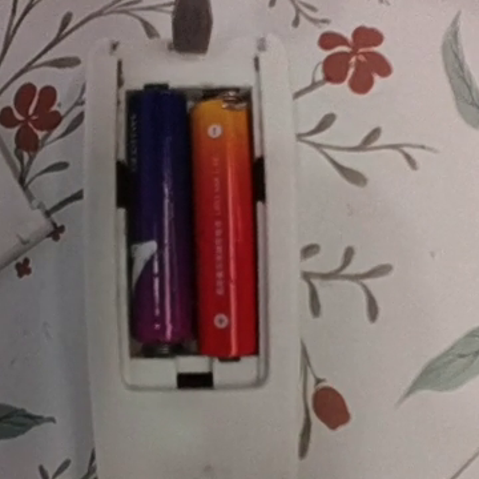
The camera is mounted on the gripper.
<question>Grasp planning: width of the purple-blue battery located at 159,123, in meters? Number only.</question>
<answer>0.01</answer>
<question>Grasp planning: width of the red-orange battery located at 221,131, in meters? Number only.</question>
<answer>0.01</answer>
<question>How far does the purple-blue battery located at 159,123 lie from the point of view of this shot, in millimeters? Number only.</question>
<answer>75</answer>
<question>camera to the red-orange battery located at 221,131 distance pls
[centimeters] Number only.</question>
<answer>7</answer>
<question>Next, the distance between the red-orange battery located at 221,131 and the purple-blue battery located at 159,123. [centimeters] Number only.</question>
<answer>1</answer>
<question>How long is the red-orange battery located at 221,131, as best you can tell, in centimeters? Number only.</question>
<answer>5</answer>
